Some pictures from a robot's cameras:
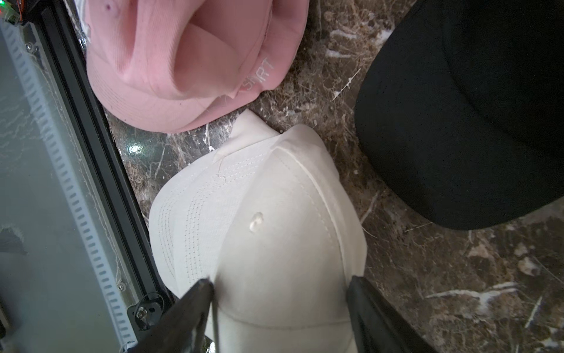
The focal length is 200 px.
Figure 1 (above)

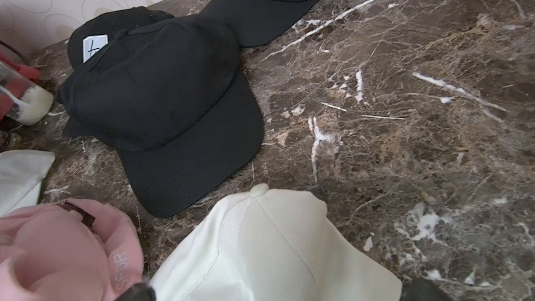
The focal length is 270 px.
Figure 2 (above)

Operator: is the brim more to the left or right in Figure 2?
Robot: left
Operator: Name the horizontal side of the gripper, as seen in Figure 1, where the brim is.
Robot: right
